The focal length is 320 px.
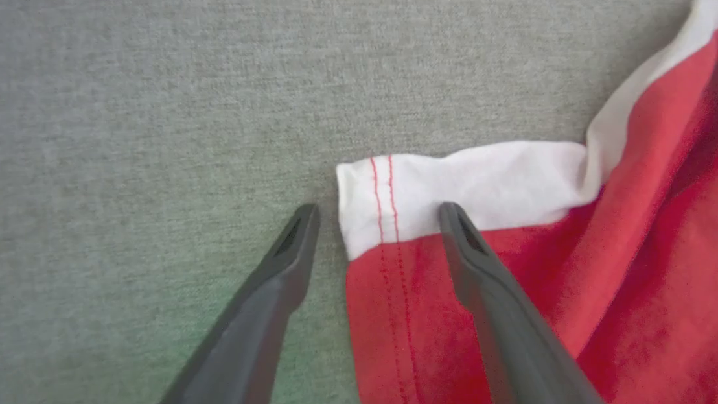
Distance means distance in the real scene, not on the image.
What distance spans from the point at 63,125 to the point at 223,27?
56 millimetres

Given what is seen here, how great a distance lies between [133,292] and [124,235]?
0.055ft

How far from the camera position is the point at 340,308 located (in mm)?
102

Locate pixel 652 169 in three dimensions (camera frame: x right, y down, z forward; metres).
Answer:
(0.096, -0.011, 0.098)

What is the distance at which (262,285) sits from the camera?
0.238 feet

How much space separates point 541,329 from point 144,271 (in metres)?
0.104

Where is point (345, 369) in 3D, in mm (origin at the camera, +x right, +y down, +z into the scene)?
(-4, 52, 101)

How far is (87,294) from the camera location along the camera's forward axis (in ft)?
0.299

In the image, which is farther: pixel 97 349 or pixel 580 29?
pixel 580 29

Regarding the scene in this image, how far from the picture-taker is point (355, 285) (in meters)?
0.102

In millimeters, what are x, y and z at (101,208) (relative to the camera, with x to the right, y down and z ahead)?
(-75, 2, 92)

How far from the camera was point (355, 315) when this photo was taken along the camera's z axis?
0.333 ft

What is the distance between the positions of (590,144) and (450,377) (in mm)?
95

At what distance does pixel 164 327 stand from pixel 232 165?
0.052 metres

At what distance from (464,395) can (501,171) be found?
75 mm

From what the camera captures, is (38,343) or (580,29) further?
(580,29)

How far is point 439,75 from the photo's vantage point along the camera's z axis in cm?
10.6

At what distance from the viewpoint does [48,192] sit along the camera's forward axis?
91 mm

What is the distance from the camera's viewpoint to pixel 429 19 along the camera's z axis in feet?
0.349

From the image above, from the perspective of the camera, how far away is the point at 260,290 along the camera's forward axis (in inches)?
2.82
